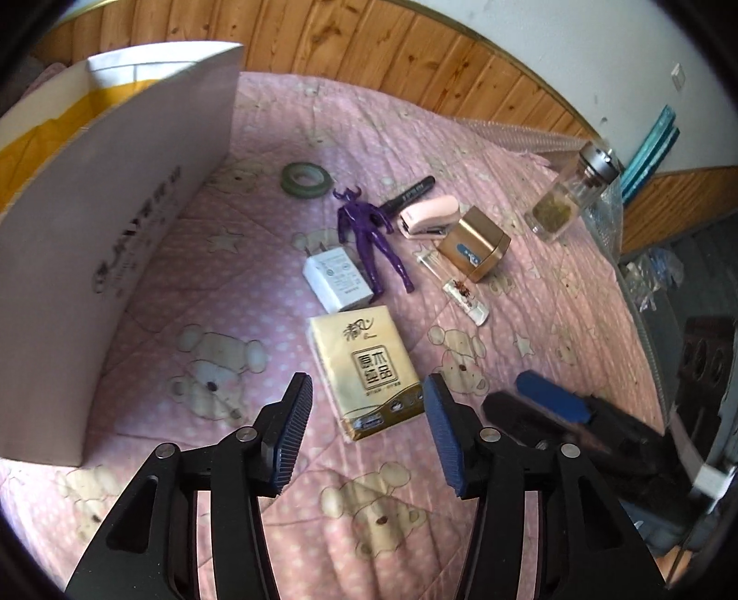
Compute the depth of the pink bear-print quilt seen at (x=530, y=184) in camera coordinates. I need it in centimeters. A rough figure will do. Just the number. 51
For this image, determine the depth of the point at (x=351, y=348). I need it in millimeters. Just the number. 157
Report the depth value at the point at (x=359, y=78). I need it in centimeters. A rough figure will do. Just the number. 43
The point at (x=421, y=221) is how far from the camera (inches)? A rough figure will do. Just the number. 10
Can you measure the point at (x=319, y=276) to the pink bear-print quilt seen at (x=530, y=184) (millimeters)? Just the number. 564
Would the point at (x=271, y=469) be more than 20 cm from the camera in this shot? no
